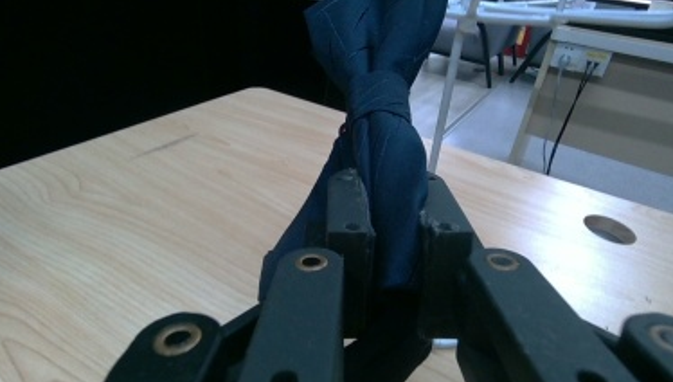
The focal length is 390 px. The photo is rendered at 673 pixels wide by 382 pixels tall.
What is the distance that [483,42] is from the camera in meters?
2.867

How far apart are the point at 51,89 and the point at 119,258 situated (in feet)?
3.019

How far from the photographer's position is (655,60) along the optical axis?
3.761 ft

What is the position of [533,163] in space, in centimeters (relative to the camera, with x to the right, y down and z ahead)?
(81.4, -11.5, 157.5)

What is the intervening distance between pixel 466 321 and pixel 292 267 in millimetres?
34

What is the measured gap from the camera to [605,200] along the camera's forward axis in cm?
44.4

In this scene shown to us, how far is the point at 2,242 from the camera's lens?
0.315m

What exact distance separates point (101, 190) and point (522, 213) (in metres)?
0.424

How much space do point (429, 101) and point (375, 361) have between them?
108.64 inches

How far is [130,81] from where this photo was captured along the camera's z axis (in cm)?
113.9

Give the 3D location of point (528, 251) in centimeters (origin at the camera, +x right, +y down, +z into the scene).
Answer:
(17.7, 5.5, 35.4)

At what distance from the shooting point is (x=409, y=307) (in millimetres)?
83

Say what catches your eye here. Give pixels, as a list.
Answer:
- white wire rack (457,47)
- dark navy bow tie (385,136)

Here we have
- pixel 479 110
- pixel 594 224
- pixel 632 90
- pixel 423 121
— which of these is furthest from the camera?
pixel 479 110

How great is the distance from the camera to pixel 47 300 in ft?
0.888

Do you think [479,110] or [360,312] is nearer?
[360,312]

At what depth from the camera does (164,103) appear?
49.09 inches

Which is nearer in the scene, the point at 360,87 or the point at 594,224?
the point at 360,87
